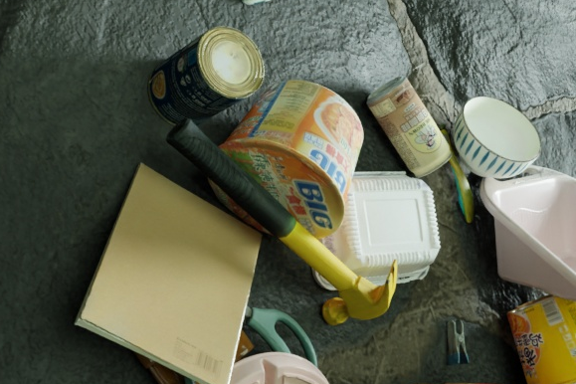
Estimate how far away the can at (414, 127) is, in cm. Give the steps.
Edges: (381, 85), (435, 171)
Actual size ≈ 12.5 cm
Size in pixels = √((435 - 381)² + (171 - 85)²) = 102 px
Focal length ≈ 910 px
Depth = focal length × actual size / size in pixels = 910 × 12.5 / 102 = 111.5 cm
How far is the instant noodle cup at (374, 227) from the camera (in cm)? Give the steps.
Edges: (322, 240), (440, 240)
Actual size ≈ 13.8 cm
Size in pixels = 440 - 322 = 118 px
Depth = focal length × actual size / size in pixels = 910 × 13.8 / 118 = 106.4 cm
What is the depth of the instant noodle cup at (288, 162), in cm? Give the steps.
Edges: (244, 115), (345, 211)
Actual size ≈ 14.7 cm
Size in pixels = √((345 - 244)² + (211 - 115)²) = 139 px
Depth = focal length × actual size / size in pixels = 910 × 14.7 / 139 = 96.2 cm
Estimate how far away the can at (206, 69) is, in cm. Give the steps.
Edges: (156, 111), (256, 44)
Actual size ≈ 12.1 cm
Size in pixels = √((256 - 156)² + (111 - 44)²) = 120 px
Depth = focal length × actual size / size in pixels = 910 × 12.1 / 120 = 91.8 cm
